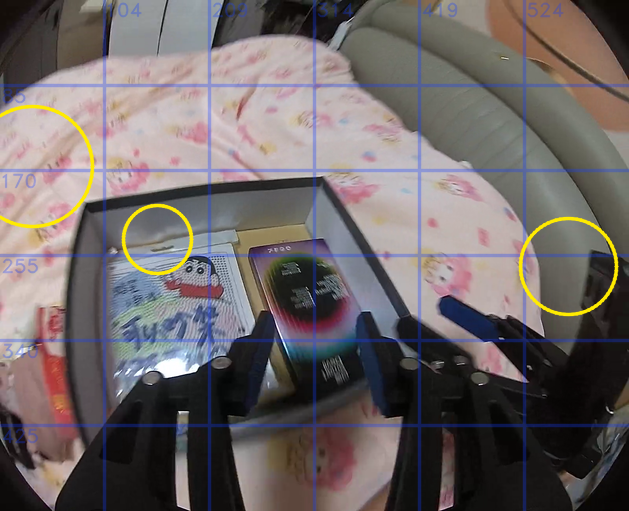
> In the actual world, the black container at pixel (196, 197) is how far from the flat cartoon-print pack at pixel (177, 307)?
4.7 inches
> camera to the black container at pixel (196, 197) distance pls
9.3 inches
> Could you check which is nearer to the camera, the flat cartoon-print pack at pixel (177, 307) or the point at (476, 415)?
The point at (476, 415)
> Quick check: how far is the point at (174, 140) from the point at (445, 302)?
19.3 inches
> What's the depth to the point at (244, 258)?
11.3 inches
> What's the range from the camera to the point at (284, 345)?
9.0 inches
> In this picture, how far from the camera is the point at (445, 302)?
6.7 inches
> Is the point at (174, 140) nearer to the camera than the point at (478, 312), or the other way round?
The point at (478, 312)
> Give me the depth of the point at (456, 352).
4.1 inches
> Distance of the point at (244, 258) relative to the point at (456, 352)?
9.7 inches
